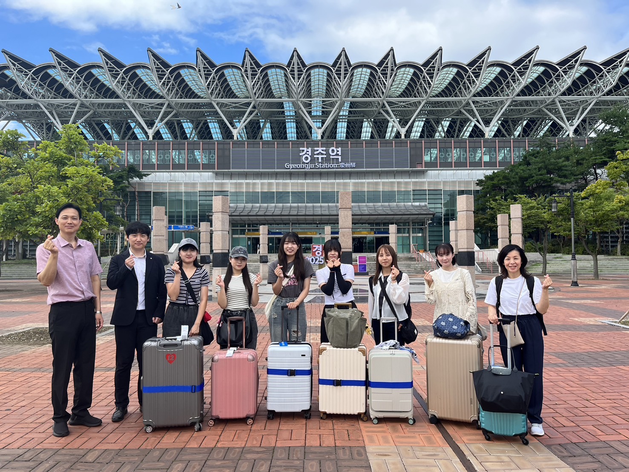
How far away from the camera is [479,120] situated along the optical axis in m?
52.8

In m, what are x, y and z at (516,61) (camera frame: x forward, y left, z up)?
(49.81, -24.94, 21.56)

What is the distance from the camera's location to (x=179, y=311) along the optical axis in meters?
4.41

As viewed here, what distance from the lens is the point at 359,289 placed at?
18812 mm

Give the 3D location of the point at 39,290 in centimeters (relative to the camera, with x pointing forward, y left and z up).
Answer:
(2081, 1415, -280)

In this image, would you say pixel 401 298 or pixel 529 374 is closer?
pixel 529 374

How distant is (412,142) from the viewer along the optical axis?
4841 cm

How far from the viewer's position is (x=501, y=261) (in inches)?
165

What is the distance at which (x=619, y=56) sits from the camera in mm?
50656

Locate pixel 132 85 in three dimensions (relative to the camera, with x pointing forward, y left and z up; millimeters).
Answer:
(50875, 22955, 18906)

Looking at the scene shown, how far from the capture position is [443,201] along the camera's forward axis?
46531 millimetres

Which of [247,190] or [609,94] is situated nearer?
[247,190]

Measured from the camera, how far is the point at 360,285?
69.5ft

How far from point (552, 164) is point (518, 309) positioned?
39964mm

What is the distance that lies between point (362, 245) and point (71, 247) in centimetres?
4150

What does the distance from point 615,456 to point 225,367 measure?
11.9ft

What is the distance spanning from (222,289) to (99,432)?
184cm

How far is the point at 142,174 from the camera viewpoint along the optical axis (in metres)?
44.4

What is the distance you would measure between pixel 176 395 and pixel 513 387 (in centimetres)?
317

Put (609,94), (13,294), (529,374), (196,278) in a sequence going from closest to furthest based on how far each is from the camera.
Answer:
(529,374) → (196,278) → (13,294) → (609,94)

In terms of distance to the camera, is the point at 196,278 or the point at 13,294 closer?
the point at 196,278

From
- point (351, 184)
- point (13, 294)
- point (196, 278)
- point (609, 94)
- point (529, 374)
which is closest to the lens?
point (529, 374)

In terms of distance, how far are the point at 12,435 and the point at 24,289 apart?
2059 cm
